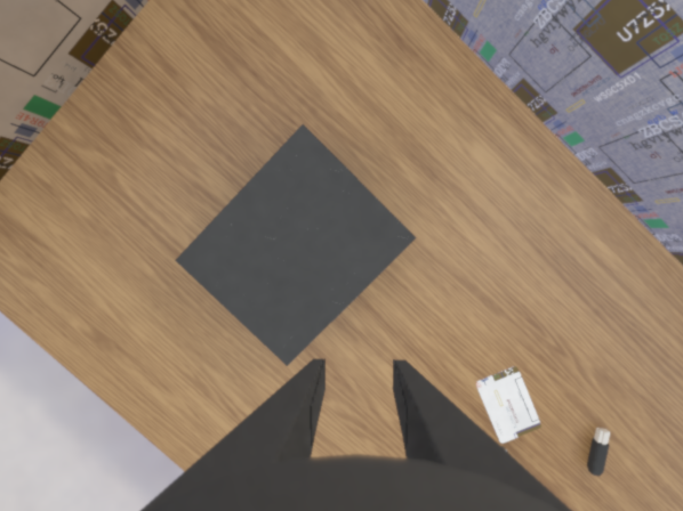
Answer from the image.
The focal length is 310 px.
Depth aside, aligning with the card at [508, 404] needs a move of 18 centimetres to the right and 15 centimetres down.
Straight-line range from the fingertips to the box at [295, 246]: 20 centimetres.
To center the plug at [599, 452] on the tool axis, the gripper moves 29 centimetres to the right and 21 centimetres down.
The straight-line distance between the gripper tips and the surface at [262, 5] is 42 centimetres.
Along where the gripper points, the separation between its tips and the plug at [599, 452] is 24 centimetres.
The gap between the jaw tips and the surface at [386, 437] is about 32 centimetres.
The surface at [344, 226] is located 20 centimetres from the end effector's fingertips.
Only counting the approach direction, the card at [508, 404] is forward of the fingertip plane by 25 centimetres.
